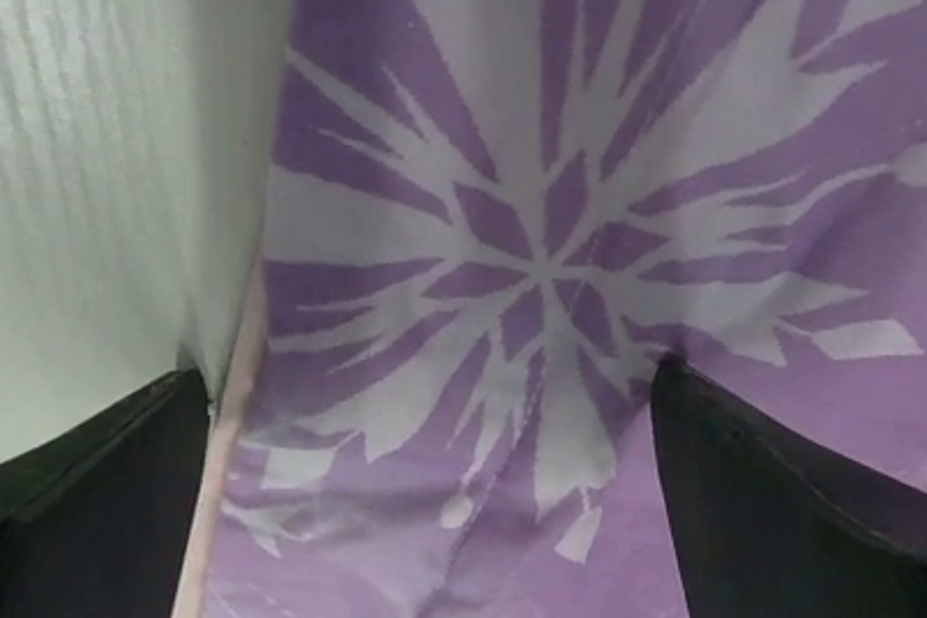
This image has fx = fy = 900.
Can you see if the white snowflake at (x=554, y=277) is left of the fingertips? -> no
